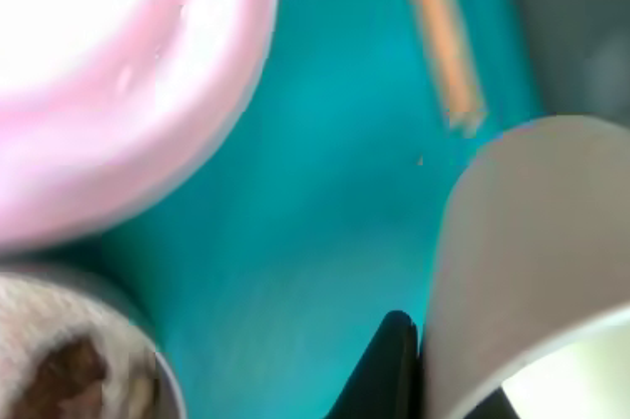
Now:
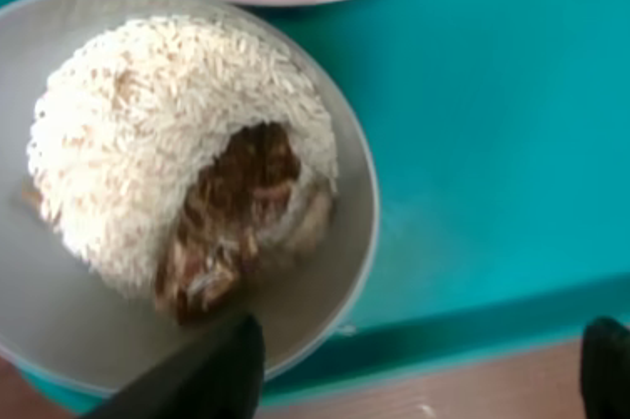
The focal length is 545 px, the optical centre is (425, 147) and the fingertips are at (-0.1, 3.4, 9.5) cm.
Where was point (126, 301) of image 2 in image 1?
out of view
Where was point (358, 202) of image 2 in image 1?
[168, 412]
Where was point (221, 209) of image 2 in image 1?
out of view
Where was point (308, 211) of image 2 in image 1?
[131, 397]
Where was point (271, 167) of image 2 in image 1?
[77, 378]
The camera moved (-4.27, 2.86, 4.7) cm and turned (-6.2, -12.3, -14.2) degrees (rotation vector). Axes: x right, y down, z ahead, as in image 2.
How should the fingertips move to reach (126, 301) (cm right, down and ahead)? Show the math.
Match in image 1: out of view, so can't triangulate
Estimated depth ~ 17.4 cm
Right of the camera ~ -9.7 cm
Down from the camera ~ 5.0 cm
Offset = (right, down, depth) - fingertips = (-9.7, 5.0, 17.4) - (-0.1, 3.4, 9.5) = (-9.6, 1.6, 7.9) cm
Would closing now pinch that exact spot? no
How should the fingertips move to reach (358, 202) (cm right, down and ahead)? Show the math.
Match in image 1: (168, 412)
Lens distortion: small
Without the rotation = (168, 412) rotated by (6.2, 12.3, 14.2) degrees = (263, 277)
Disparity in x = 263 - 358 = -95 px
Pixels from centre = 263 - 425 = -162 px
Depth = (focal length * move right - pixels from centre * move ahead) / disparity = (545 * (-4.27) - (-162) * 4.7) / (-95) = (-2327.15 - (-761.4)) / (-95) = -1565.75 / (-95) = 16.5 cm
Right of the camera = (x - centre x) * depth / focal length = (358 - 425) * 16.5 / 545 = -2.0 cm
Down from the camera = (y - centre y) * depth / focal length = (202 - 147) * 16.5 / 545 = 1.7 cm
Offset = (right, down, depth) - fingertips = (-2.0, 1.7, 16.5) - (-0.1, 3.4, 9.5) = (-1.9, -1.7, 7.0) cm
Would closing now pinch that exact spot? no
